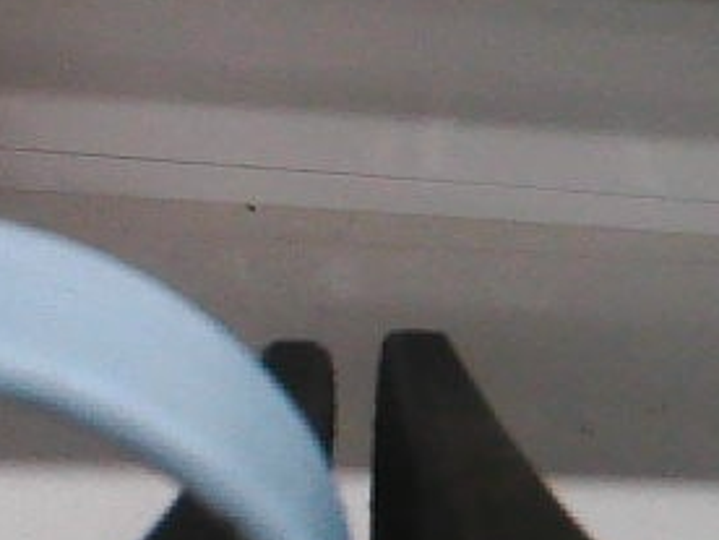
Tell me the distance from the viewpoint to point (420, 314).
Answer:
around 22.0 inches
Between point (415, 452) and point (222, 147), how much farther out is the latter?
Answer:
around 20.1 inches
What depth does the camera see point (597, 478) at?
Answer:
around 19.1 inches
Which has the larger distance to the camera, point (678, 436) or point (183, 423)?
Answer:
point (678, 436)
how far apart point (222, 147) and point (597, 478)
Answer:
around 9.2 inches
